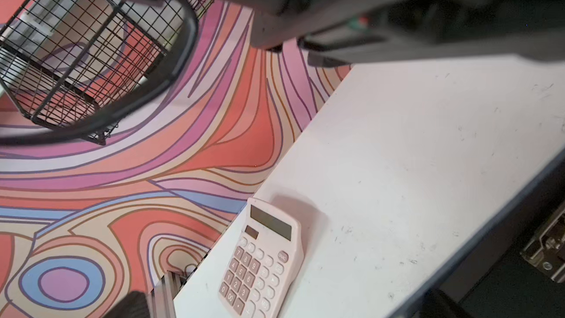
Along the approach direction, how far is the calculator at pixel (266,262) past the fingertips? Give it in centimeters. 21.4
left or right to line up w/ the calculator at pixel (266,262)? left
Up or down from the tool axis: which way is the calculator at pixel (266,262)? down
